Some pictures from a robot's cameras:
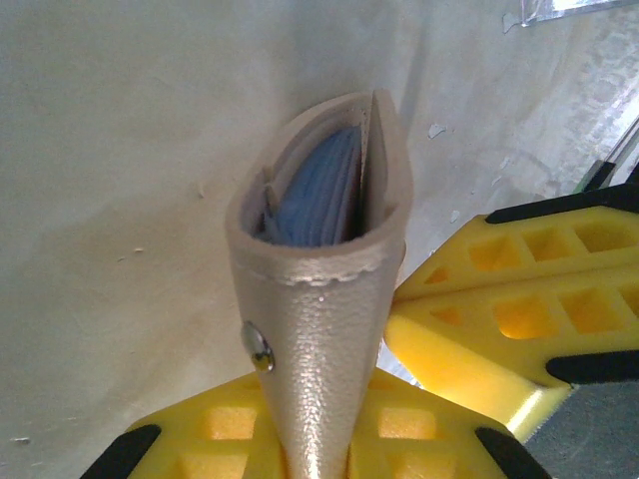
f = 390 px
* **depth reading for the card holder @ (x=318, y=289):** 0.05 metres.
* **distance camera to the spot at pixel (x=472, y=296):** 0.09 metres.
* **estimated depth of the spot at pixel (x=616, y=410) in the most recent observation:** 0.08 metres.
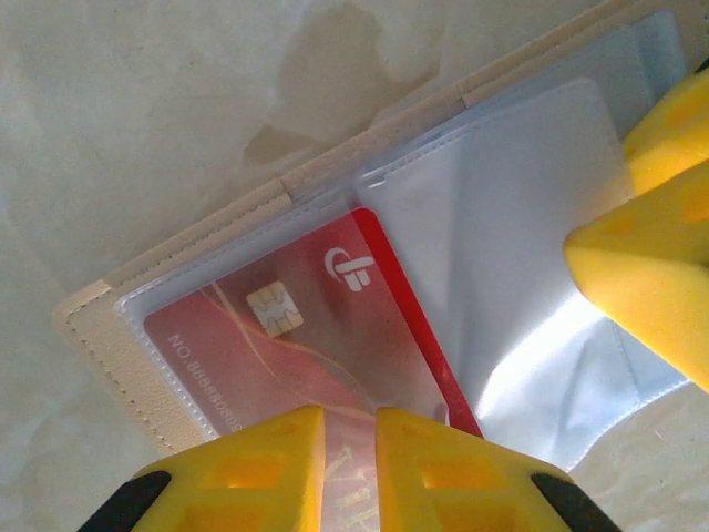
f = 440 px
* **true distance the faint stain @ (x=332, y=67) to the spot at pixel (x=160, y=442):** 0.10 metres.
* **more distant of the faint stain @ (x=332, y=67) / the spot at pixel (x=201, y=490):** The faint stain @ (x=332, y=67).
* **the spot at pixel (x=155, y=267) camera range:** 0.10 metres.
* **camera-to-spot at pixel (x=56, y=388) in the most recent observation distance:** 0.10 metres.
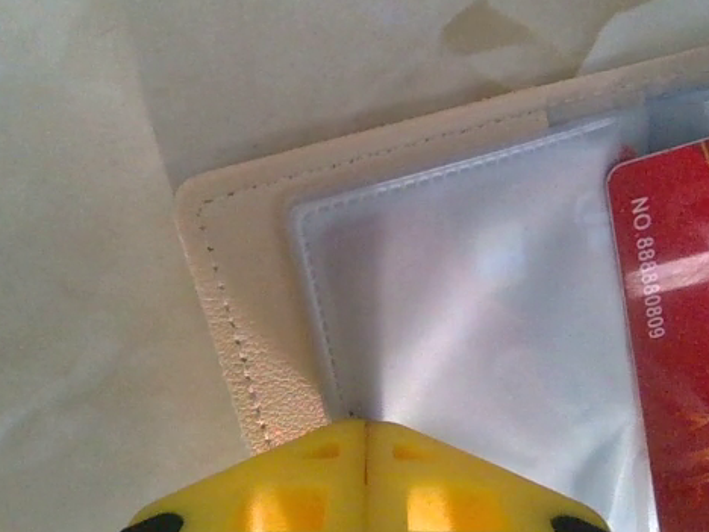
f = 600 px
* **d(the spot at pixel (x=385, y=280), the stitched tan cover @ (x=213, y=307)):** 0.03 metres.
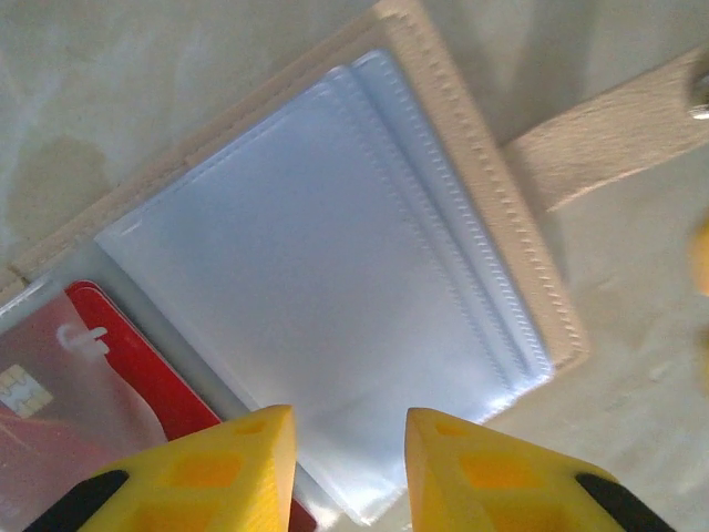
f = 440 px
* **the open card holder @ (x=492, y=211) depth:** 0.11 metres.
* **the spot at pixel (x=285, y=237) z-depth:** 0.10 metres.
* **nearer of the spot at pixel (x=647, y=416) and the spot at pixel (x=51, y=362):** The spot at pixel (x=51, y=362).
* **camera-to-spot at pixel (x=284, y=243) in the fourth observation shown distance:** 0.10 metres.
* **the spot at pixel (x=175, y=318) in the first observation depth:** 0.09 metres.
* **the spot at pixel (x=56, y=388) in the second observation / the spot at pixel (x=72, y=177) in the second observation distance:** 0.05 metres.
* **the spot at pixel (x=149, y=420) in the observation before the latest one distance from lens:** 0.09 metres.
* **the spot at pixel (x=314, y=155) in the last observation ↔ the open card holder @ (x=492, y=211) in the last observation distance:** 0.05 metres.
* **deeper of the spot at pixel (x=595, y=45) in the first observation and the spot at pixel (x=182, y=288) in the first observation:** The spot at pixel (x=595, y=45) in the first observation.
